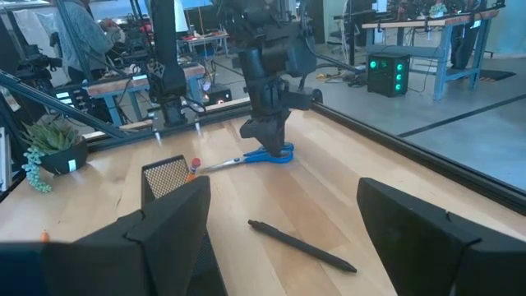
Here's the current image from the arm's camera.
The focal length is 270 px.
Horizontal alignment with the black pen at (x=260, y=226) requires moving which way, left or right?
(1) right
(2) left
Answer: 2
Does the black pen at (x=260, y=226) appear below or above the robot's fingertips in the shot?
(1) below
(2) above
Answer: 1
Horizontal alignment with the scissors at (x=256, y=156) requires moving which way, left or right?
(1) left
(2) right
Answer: 1
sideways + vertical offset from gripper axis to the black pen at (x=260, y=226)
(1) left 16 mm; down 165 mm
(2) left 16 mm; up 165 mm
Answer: 1
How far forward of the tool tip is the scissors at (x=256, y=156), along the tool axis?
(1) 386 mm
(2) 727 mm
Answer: 1
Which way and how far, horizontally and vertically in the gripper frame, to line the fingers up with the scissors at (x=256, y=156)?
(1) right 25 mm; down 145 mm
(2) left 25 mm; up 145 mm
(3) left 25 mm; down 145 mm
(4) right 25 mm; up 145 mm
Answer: 3
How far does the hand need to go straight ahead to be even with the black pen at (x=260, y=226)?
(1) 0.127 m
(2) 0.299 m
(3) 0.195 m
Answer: 3
